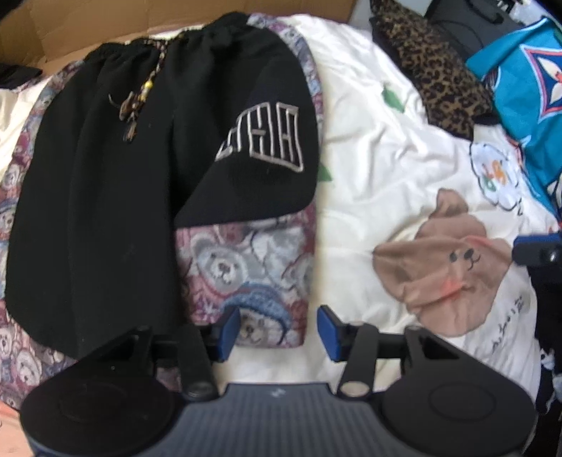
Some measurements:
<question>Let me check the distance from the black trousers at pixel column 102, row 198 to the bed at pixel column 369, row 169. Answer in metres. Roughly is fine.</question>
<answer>0.26 metres.</answer>
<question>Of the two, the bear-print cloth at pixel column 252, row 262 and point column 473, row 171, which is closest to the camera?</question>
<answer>The bear-print cloth at pixel column 252, row 262.</answer>
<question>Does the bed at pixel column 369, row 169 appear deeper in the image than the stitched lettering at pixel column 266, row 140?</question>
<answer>Yes.</answer>
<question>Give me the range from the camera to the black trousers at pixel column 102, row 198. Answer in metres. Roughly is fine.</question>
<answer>0.20 metres.</answer>
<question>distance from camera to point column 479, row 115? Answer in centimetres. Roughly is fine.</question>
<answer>33 centimetres.</answer>
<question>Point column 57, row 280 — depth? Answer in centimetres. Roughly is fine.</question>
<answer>16 centimetres.</answer>
